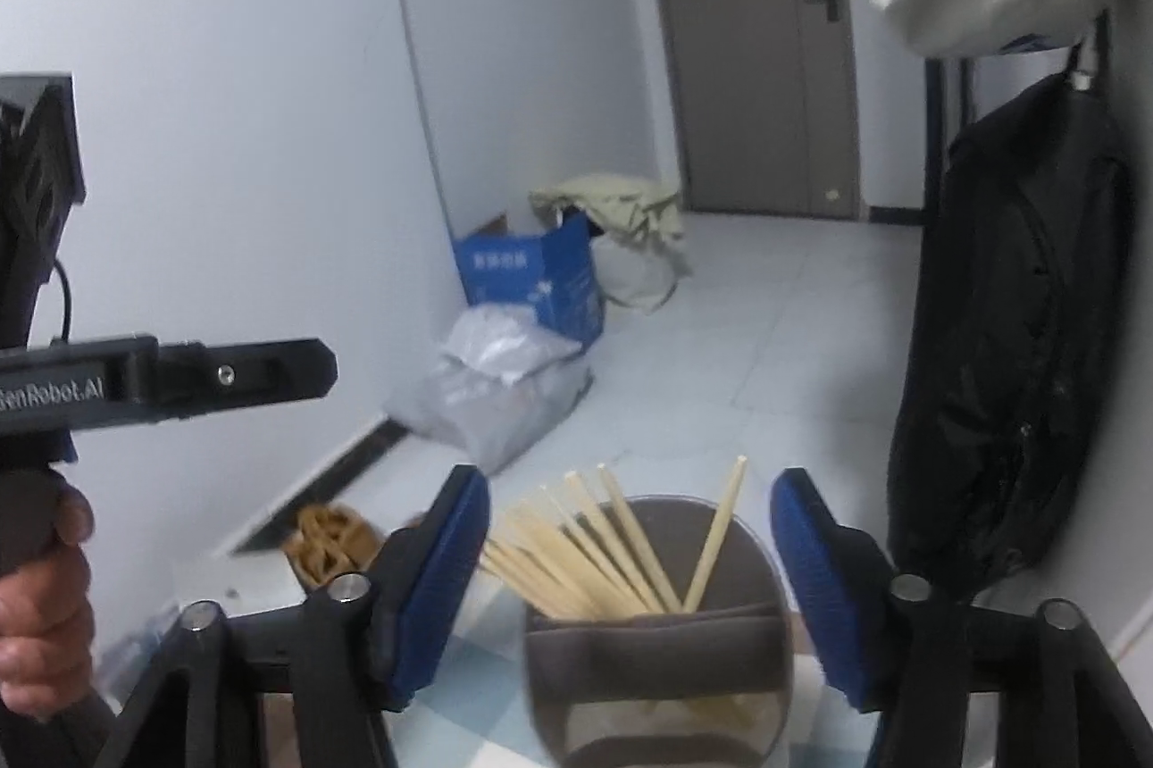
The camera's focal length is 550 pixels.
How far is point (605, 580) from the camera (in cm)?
22.0
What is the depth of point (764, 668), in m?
0.188
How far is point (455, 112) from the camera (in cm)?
135.3
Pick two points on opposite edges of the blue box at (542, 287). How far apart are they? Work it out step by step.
Actual span ≈ 35.3 cm
Opposite edges: (468, 301), (594, 278)
Apparent span = √((594 - 468)² + (301 - 278)²) = 128 px
